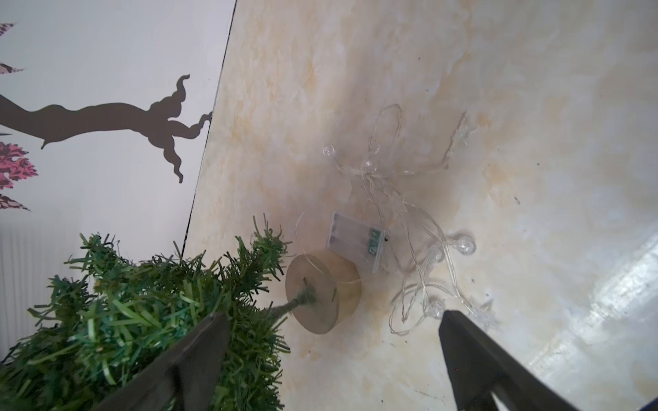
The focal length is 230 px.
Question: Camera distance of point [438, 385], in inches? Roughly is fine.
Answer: 10 inches

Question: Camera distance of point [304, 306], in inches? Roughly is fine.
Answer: 12 inches

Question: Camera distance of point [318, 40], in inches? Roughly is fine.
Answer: 13 inches

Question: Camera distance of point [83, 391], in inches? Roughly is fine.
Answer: 4 inches

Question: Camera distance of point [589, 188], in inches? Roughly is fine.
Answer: 7 inches

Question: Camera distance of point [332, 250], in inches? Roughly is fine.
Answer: 13 inches

